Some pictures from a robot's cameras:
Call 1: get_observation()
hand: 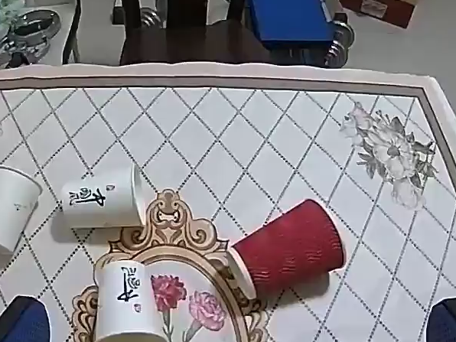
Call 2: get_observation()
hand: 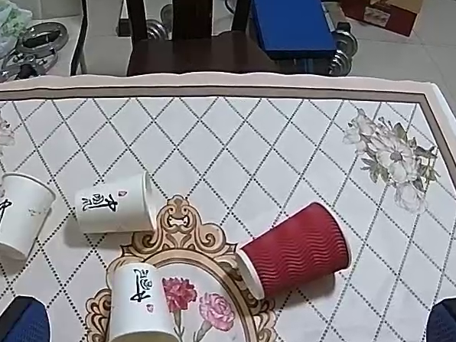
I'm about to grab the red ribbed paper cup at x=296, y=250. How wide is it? 2.9 in
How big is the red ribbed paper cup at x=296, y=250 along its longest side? 4.7 in
